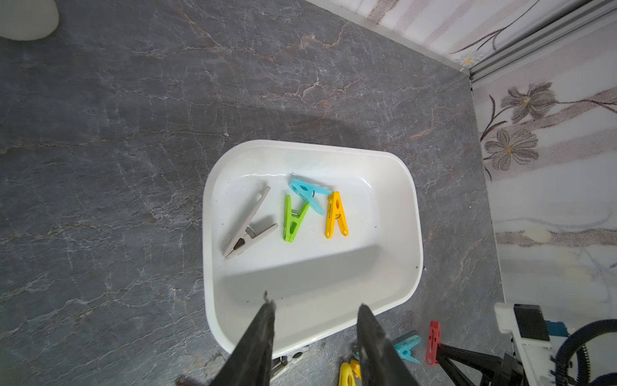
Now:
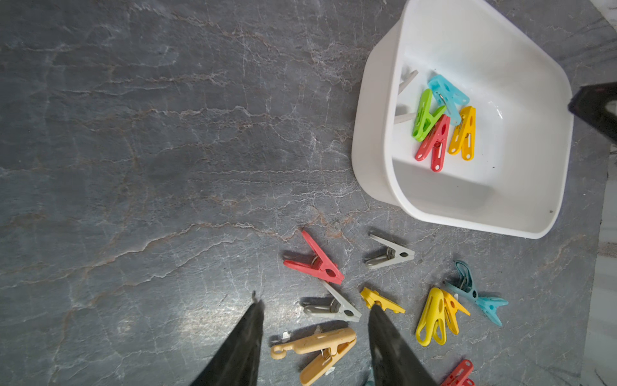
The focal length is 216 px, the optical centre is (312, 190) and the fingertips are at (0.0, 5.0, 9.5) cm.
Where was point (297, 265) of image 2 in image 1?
out of view
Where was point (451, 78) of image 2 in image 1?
[310, 173]
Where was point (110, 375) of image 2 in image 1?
out of view
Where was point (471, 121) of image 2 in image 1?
[338, 204]
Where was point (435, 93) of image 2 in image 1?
[297, 193]
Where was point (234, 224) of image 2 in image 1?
out of view
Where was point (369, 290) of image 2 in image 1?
out of view
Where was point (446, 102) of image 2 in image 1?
[307, 199]
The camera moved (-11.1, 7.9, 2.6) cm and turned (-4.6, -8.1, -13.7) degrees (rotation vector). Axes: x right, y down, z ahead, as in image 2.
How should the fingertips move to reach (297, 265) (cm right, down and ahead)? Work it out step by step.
Same point in image 1: out of view, so can't triangulate
Estimated depth ≈ 17.3 cm
Right of the camera ≈ -1.2 cm
Down from the camera ≈ 5.6 cm
Offset = (right, down, depth) − fingertips = (-1.2, 5.6, 17.3) − (0.0, 5.0, 9.5) = (-1.2, 0.6, 7.8) cm
Between the fingers? no
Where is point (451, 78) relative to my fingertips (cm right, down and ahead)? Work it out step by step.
Same point in image 1: (310, 173)
Lens distortion: small
Without the rotation = (310, 173) rotated by (4.6, 8.1, 13.7) degrees = (347, 159)
Disparity in x = 347 − 451 = -104 px
Pixels from centre = 347 − 312 = 35 px
Depth = (focal length × move right − pixels from centre × move ahead) ÷ disparity = (216 × (-11.1) − 35 × 2.6) ÷ (-104) = (-2397.6 − 91) ÷ (-104) = -2488.6 ÷ (-104) = 23.9 cm
Right of the camera ≈ 15.3 cm
Down from the camera ≈ -11.7 cm
Offset = (right, down, depth) − fingertips = (15.3, -11.7, 23.9) − (0.0, 5.0, 9.5) = (15.3, -16.7, 14.4) cm
Between the fingers? no
